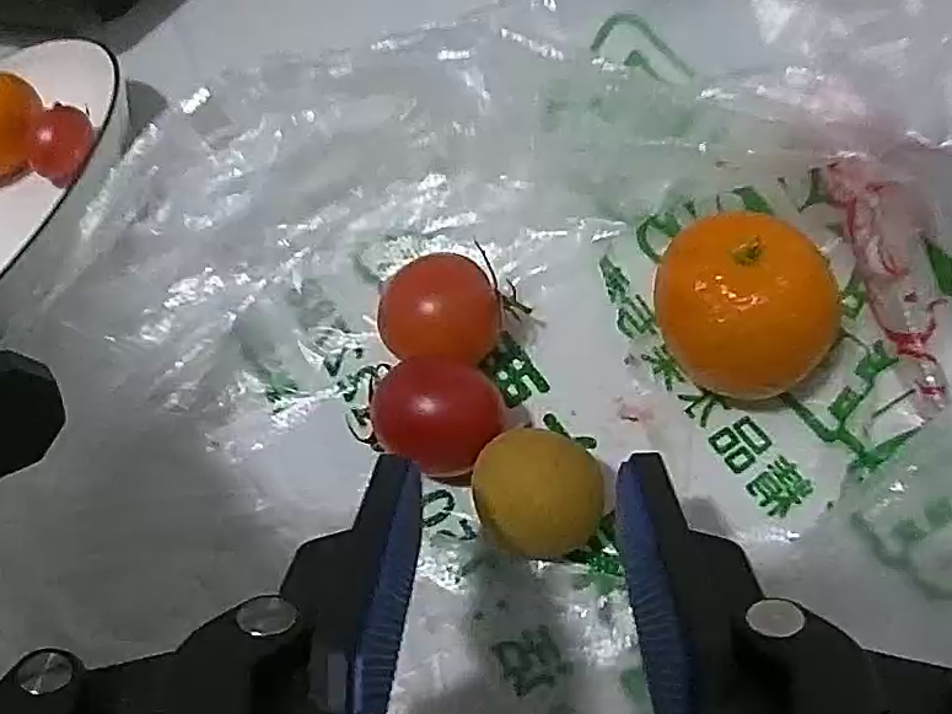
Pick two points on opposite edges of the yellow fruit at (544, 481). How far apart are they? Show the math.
Physical size ≈ 2.4 cm
Edges: (510, 550), (567, 436)
Apparent size = √((567 - 510)² + (550 - 436)²) = 127 px
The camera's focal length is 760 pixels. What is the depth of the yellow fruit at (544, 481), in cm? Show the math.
Depth = focal length · physical size / apparent size = 760 · 2.4 / 127 = 14.4 cm
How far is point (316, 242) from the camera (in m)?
0.198
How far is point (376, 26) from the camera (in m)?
0.285
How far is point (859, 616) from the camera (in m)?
0.127
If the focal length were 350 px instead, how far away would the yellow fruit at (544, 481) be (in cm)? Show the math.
Depth = focal length · physical size / apparent size = 350 · 2.4 / 127 = 6.6 cm
